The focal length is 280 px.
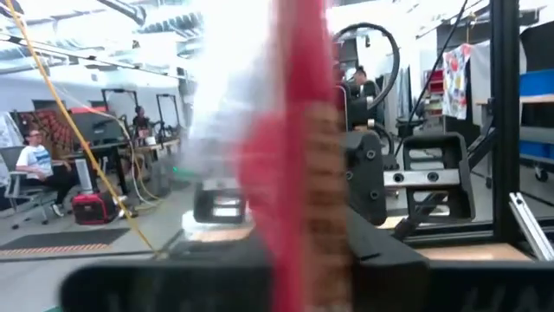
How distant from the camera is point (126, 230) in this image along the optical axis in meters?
3.270

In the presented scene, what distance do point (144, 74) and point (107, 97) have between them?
0.723 m

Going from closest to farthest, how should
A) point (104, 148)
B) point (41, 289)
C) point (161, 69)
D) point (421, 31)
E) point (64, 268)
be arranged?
point (41, 289) < point (64, 268) < point (104, 148) < point (421, 31) < point (161, 69)

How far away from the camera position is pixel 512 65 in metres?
0.499

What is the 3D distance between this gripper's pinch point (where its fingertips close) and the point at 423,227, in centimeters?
62.3

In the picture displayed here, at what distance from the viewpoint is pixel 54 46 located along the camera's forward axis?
4.351 metres

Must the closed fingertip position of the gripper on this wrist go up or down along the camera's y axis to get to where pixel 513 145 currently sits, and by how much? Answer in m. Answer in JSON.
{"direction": "up", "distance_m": 0.046}

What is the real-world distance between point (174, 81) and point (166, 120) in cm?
72.8

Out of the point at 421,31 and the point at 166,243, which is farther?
the point at 421,31

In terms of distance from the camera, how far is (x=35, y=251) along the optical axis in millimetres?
2957

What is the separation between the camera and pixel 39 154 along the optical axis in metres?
3.817

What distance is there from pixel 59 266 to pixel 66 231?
1.044 meters

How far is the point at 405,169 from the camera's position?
7.61 inches

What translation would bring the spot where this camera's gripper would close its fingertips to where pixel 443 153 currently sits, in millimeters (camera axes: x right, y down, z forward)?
(99, -23, 76)

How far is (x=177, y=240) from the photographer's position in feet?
9.220

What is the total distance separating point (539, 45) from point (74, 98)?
6009 mm

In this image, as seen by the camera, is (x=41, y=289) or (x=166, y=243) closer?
(x=41, y=289)

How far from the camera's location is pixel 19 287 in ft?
7.539

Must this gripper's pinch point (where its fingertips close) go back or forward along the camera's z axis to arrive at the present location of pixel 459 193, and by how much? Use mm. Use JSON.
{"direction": "forward", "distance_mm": 72}

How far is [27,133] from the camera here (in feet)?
12.809

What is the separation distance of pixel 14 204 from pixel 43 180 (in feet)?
1.694

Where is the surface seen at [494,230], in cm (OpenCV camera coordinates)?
(45.2, 15.0, 58.1)

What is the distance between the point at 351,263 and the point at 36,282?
3221 millimetres

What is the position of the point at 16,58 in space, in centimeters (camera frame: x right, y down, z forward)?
(-391.5, -150.0, 414.8)

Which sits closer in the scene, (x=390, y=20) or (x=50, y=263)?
(x=50, y=263)

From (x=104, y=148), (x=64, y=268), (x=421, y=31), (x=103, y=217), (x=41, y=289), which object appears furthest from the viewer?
(x=421, y=31)

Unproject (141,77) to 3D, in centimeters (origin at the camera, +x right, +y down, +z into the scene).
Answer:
(-242.7, -143.6, 491.4)
